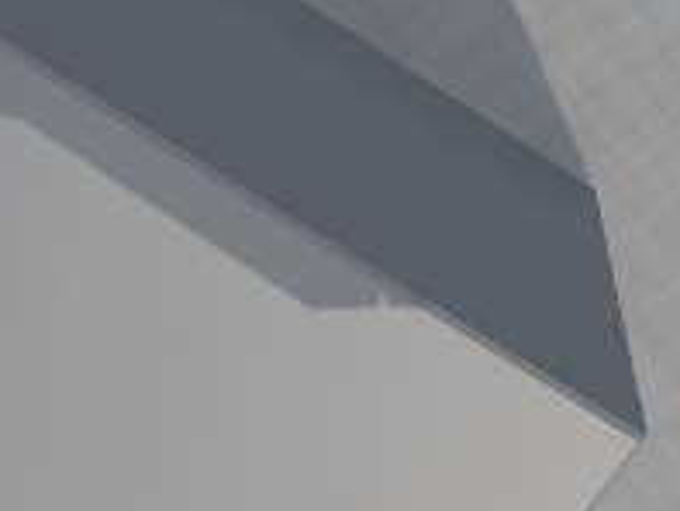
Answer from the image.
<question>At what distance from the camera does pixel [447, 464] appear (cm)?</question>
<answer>15.1 centimeters, roughly.</answer>
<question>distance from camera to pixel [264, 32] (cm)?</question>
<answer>That's 20.3 centimeters.</answer>
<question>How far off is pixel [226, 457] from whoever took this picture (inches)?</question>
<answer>The depth is 6.0 inches.</answer>
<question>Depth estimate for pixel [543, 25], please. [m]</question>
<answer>The camera is 0.235 meters from pixel [543, 25].</answer>
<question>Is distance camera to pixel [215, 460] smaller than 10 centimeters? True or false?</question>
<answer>False</answer>
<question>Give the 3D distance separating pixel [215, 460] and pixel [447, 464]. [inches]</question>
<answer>~1.0 inches</answer>
